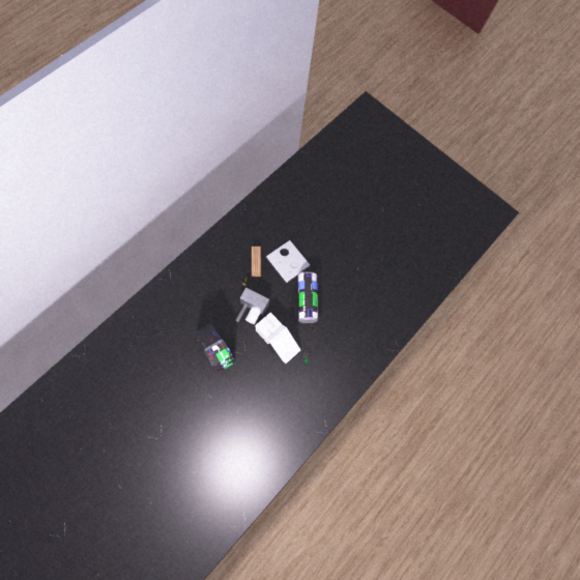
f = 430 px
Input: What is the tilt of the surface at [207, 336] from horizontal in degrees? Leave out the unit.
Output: 61
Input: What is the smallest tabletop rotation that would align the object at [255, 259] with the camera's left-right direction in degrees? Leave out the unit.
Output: 89
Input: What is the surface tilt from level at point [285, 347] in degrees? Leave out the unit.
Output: 46
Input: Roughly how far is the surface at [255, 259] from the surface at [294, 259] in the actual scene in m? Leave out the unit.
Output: 0.112
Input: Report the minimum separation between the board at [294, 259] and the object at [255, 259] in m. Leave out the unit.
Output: 0.018
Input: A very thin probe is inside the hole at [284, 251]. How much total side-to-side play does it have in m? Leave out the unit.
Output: 0.028
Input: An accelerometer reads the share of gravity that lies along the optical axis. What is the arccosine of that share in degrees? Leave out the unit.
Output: 18
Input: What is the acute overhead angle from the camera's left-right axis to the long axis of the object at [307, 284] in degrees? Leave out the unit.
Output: 90
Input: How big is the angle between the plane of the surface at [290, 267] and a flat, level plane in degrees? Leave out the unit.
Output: 5
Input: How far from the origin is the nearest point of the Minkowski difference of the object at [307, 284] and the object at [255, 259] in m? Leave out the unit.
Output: 0.103
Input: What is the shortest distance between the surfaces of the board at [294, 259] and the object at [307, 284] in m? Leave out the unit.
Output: 0.011
